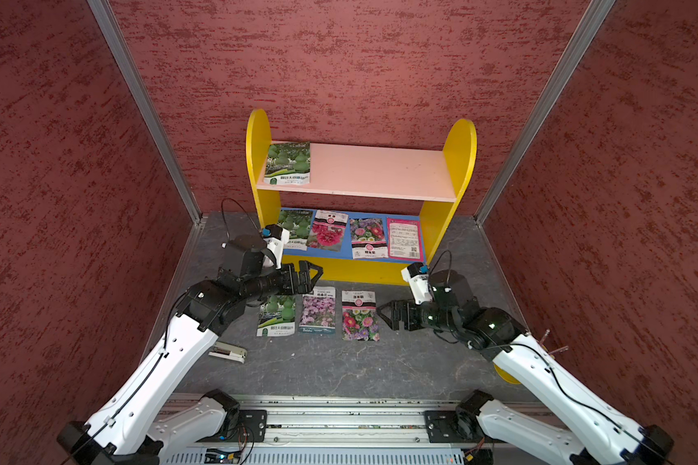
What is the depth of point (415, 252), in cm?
93.6
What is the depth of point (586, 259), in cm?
76.6
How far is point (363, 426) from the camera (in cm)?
76.8
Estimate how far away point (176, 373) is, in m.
0.427
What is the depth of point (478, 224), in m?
1.277
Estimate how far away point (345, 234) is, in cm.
98.3
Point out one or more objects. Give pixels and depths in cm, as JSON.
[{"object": "aluminium base rail", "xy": [258, 419], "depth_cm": 75.7}, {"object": "red dahlia seed bag", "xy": [327, 232], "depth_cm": 98.5}]
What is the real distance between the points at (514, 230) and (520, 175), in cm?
19.4
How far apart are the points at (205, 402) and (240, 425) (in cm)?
17.0
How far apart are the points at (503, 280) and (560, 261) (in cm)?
26.5
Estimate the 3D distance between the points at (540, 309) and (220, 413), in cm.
95.8
